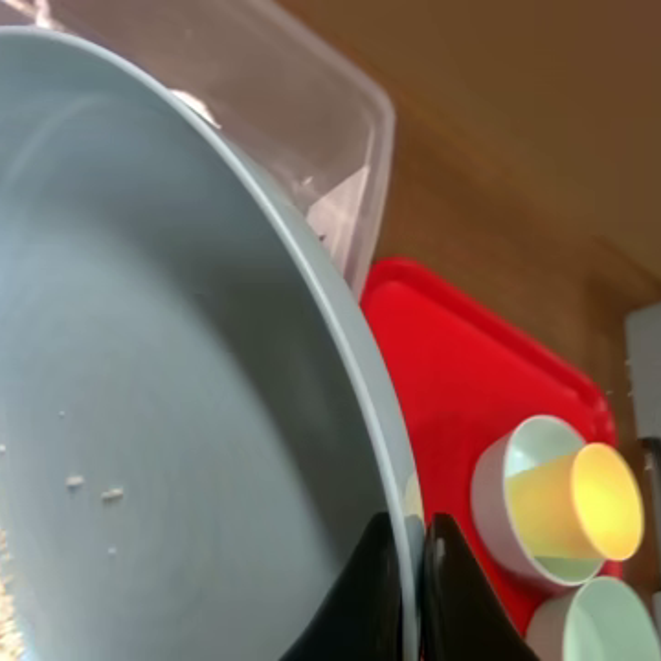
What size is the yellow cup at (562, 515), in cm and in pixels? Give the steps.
Real size ≈ 9.4 cm
Endpoints: (516, 531), (638, 490)
Size in the image = √((638 − 516)² + (531 − 490)²) = 129 px
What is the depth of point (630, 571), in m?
0.534
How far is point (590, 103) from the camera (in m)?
0.580
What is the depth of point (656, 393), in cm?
63.0
